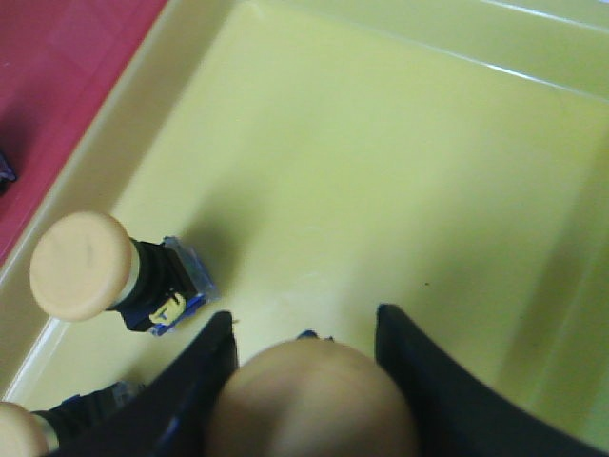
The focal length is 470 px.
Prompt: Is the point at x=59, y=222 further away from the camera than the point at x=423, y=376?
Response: Yes.

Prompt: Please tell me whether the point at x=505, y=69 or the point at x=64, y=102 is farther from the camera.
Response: point at x=64, y=102

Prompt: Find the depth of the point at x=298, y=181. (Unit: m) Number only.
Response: 0.231

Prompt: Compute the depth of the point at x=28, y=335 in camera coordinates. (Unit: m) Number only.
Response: 0.238

